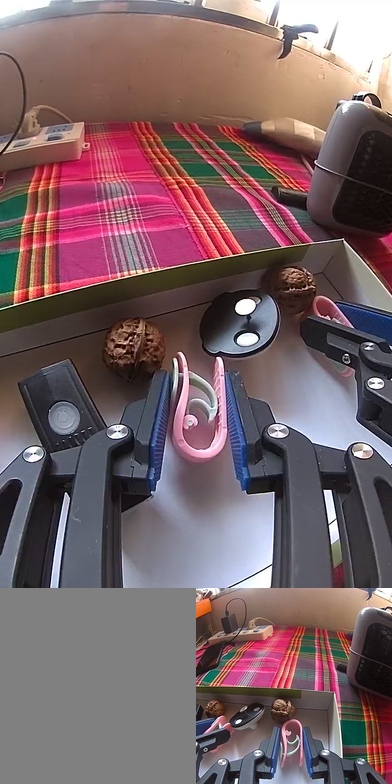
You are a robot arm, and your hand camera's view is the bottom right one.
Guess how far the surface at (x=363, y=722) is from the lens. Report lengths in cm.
13.7 cm
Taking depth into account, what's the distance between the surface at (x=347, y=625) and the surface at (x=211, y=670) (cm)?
47.4 cm
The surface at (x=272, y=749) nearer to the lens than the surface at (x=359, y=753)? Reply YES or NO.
YES
